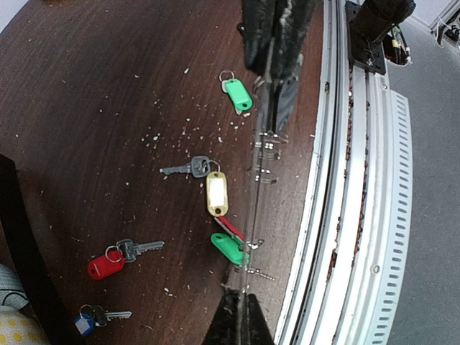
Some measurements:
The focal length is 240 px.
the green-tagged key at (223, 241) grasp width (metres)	0.02
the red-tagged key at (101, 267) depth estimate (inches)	9
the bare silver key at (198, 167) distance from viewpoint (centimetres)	26
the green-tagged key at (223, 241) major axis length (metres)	0.04
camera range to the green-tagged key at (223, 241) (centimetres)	24
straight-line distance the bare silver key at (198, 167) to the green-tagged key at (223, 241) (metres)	0.08
